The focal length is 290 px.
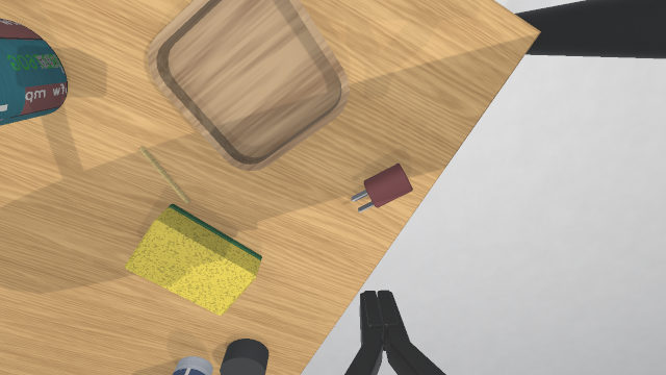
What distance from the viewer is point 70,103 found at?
0.23 metres

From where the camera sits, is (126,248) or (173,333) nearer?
(126,248)

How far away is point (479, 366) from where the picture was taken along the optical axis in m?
1.33

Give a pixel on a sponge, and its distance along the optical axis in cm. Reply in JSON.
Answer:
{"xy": [195, 260], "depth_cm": 25.8}

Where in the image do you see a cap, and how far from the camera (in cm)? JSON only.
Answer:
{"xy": [245, 358], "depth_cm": 32.6}

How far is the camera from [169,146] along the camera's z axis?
0.25 metres

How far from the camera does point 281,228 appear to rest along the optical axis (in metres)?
0.28

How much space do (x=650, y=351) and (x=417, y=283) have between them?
3.867 feet

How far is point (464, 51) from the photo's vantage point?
22.0 cm

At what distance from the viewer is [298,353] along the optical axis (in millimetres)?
361

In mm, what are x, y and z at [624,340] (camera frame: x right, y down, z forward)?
(1271, 664, 1277)

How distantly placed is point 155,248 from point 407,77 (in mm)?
252

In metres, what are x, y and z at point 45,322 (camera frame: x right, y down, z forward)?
(-0.323, 0.151, 0.330)

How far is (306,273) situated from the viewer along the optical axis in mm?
307

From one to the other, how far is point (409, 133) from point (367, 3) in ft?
0.33

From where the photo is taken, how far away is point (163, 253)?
25.4 cm

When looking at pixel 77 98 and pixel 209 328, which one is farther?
pixel 209 328

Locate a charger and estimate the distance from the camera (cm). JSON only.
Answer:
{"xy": [384, 188], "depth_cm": 23.9}

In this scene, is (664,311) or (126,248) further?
(664,311)

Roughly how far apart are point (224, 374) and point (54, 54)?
0.34m

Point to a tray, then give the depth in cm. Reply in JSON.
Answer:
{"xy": [249, 76], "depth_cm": 22.1}
